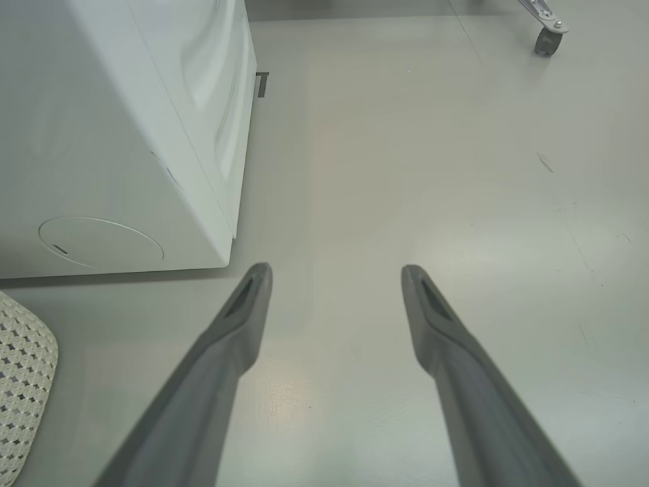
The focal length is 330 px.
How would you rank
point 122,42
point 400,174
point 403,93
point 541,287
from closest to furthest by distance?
point 122,42, point 541,287, point 400,174, point 403,93

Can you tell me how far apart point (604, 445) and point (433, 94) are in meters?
0.525

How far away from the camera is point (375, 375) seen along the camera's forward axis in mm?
328

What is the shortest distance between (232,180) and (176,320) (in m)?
0.170

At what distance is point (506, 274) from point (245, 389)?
0.311 metres

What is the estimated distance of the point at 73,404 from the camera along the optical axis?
0.316m

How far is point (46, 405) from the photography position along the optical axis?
31.6cm

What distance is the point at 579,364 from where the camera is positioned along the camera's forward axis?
0.329 metres

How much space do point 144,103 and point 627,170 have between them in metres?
0.611

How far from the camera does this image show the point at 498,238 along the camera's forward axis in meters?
0.411

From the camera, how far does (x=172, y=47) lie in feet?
0.794

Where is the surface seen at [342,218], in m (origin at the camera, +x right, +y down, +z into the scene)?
(0.023, -0.032, 0.431)

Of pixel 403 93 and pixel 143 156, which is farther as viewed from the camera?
pixel 403 93

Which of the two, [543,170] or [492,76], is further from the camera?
[492,76]

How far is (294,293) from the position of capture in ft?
1.232

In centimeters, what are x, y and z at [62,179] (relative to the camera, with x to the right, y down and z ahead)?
(-18.7, -4.6, 23.3)

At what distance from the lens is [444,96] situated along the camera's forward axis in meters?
0.570

